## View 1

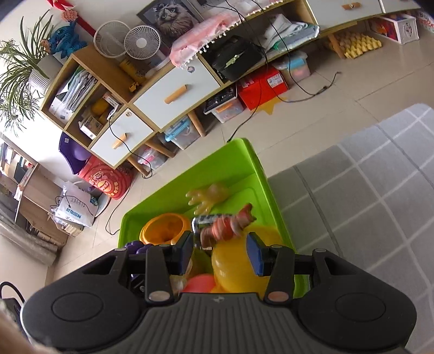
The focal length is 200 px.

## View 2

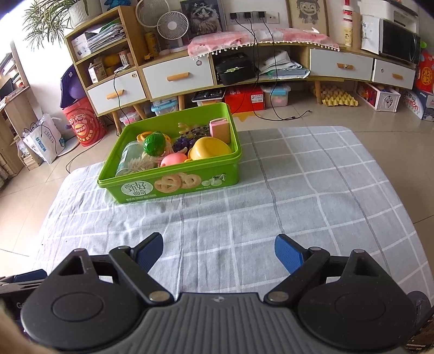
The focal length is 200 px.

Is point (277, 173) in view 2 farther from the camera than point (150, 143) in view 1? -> No.
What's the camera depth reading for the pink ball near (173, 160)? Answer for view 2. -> 31.8 cm.
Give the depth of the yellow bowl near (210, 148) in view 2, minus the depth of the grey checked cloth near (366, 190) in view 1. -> 13.3 cm.
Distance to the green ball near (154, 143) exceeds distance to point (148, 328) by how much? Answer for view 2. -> 27.9 cm.
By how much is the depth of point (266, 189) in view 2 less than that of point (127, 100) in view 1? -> 49.7 cm.
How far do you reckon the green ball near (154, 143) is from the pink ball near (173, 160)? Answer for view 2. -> 4.6 cm.
